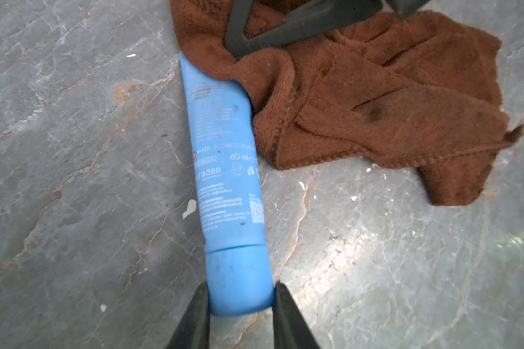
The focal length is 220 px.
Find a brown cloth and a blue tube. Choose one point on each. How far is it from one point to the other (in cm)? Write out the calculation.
Brown cloth: at (386, 90), depth ≈ 14.0 cm
Blue tube: at (239, 275), depth ≈ 8.3 cm
Difference in the image plane ≈ 12.9 cm
Depth difference = 14.0 − 8.3 = 5.7 cm
Straight-line distance = √(difference in the image plane² + depth difference²) = √(12.9² + 5.7²) = 14.1 cm
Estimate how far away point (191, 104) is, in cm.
12.2
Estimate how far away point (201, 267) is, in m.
0.123
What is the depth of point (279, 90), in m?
0.117
